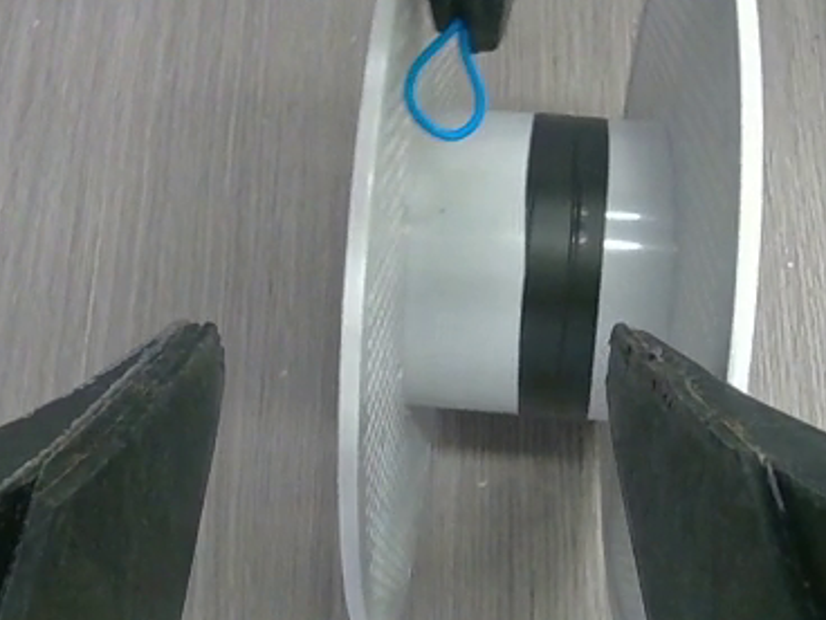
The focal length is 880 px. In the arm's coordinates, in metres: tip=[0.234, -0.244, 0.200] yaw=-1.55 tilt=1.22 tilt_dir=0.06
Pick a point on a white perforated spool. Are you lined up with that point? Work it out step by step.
White perforated spool: at (696, 46)
Spot straight below the gripper: (447, 408)
Error right in the picture ~ 0.057 m
Error up in the picture ~ 0.066 m
Picture right, in the arm's axes = (cos(yaw), sin(yaw)) = (cos(-1.55), sin(-1.55)) = (0.021, -1.000)
Picture up, in the arm's axes = (-sin(yaw), cos(yaw)) = (1.000, 0.021)
Move = error right * picture right + error up * picture up = 0.057 * (0.021, -1.000) + 0.066 * (1.000, 0.021) = (0.067, -0.056) m
New position = tip + move = (0.234, -0.244) + (0.067, -0.056) = (0.301, -0.300) m
Distance to move = sqrt(0.067**2 + (-0.056)**2) = 0.087 m
Lined up (within 0.02 m)? 0.087 >= 0.02, so no
